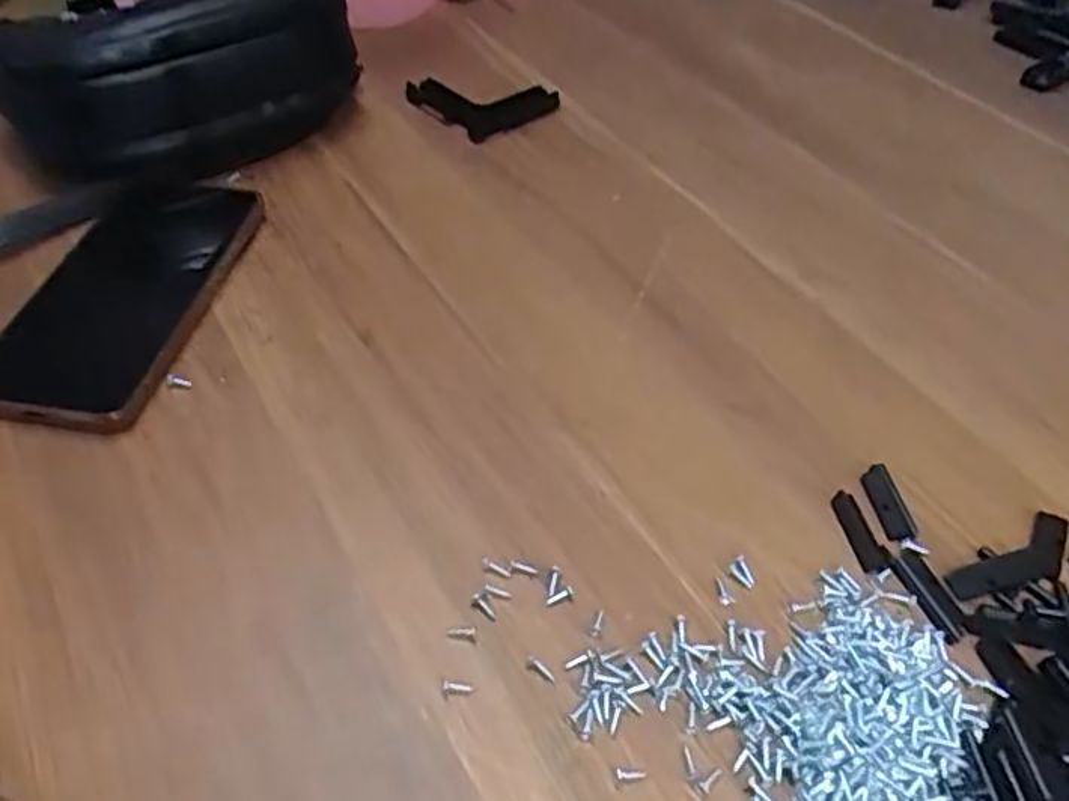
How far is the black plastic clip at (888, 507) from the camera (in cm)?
34.1
